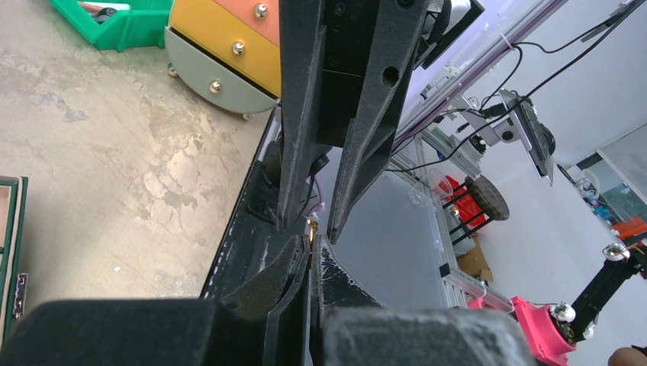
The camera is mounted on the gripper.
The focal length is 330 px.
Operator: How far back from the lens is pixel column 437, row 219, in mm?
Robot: 946 mm
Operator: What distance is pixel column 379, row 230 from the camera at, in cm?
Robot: 72.5 cm
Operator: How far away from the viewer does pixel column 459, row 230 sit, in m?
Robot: 2.348 m
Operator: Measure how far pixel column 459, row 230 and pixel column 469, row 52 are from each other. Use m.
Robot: 1.861 m
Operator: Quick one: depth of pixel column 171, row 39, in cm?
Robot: 53.3 cm
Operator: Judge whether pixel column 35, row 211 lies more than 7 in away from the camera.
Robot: yes
